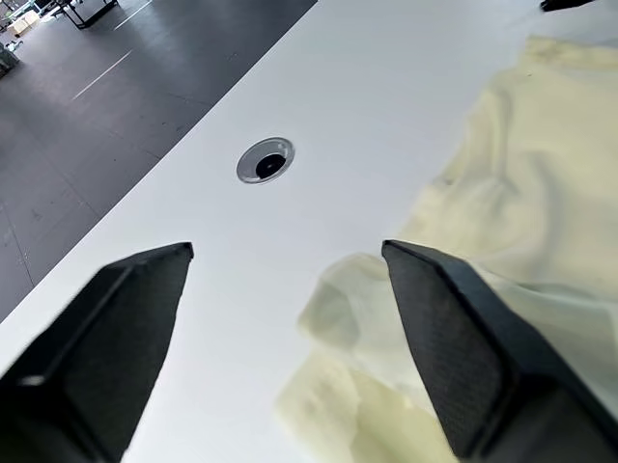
<question>Assess if the spot at (552, 97) is at a larger distance from the camera than the spot at (343, 333). Answer in JSON.</question>
<answer>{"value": true}</answer>
<question>The spot at (342, 182) is less than 500 millimeters from camera, true? Answer in JSON.</question>
<answer>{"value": true}</answer>
<question>Would you say the spot at (585, 64) is behind the spot at (277, 350), depth-wise, from the camera's view? Answer in JSON.</question>
<answer>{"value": true}</answer>
<question>Find the depth of the spot at (510, 109). I need it in millimetres. Answer in JSON.</question>
<answer>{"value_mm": 223}</answer>
<question>If I'm looking through this camera, how far away is the spot at (329, 135)? I need it in millimetres. Answer in JSON.</question>
<answer>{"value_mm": 278}</answer>
